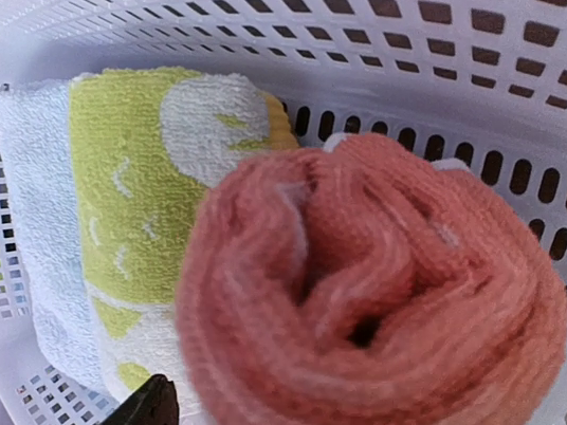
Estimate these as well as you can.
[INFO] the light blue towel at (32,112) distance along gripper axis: 2.8 in.
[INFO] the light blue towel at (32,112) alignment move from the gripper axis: 4.5 in left; 2.8 in up.
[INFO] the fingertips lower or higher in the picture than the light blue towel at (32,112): Lower.
